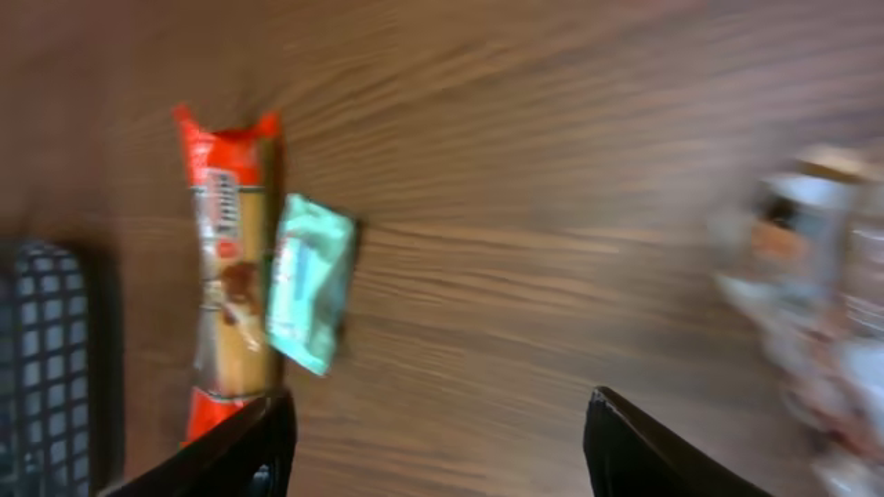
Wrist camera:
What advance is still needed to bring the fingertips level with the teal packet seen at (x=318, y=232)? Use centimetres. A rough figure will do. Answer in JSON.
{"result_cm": 24}
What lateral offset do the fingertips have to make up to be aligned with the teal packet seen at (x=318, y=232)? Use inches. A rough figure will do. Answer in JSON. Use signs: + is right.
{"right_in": -4}
